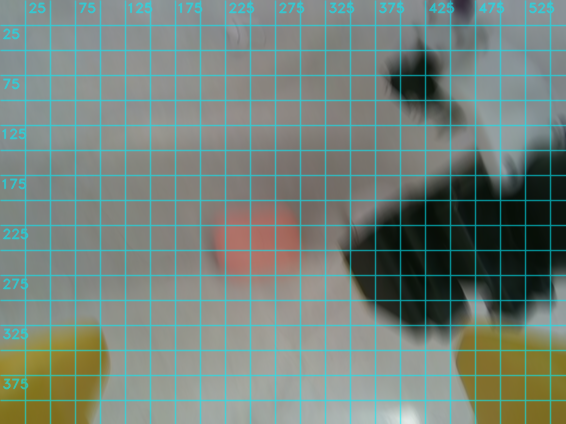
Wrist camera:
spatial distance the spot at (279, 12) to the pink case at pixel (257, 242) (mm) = 218
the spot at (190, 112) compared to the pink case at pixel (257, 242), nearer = pink case at pixel (257, 242)
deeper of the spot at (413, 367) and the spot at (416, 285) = spot at (413, 367)
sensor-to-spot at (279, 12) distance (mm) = 313
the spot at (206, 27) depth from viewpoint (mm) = 290
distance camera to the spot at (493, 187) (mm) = 142
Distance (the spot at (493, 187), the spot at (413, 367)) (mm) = 172
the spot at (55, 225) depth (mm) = 223
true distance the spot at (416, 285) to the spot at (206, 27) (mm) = 261
